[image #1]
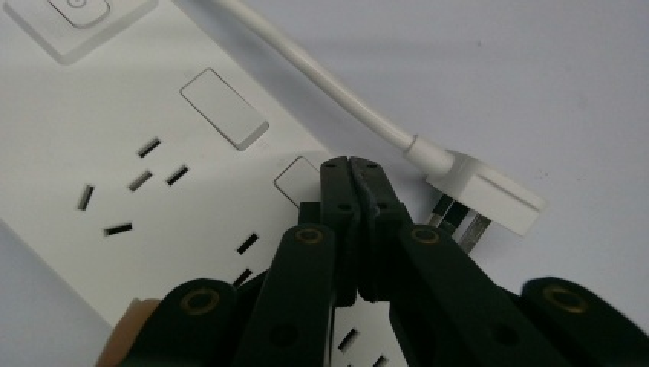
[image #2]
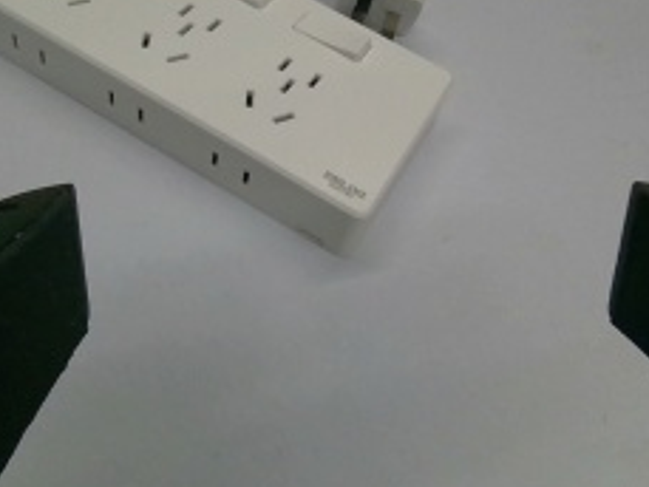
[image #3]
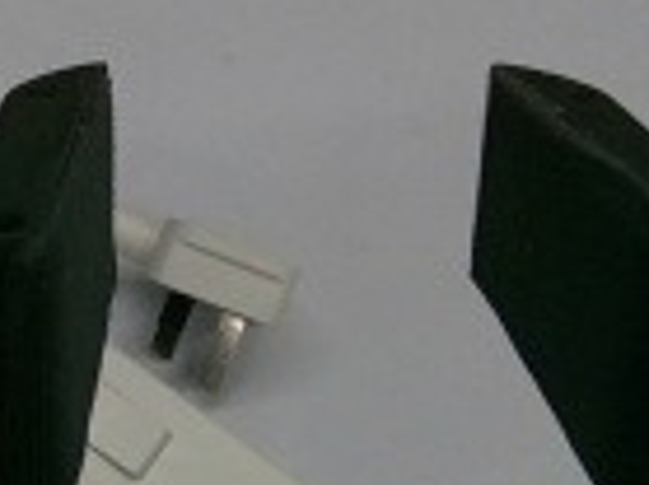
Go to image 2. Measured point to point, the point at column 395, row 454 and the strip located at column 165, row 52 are 153 millimeters apart.
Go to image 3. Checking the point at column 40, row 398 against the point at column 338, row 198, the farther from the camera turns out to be the point at column 338, row 198.
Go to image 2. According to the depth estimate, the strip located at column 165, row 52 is 212 millimeters from the camera.
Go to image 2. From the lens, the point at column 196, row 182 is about 215 millimeters away.
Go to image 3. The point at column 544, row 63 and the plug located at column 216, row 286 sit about 165 millimeters from each other.
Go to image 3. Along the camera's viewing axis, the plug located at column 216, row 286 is 244 millimeters out.
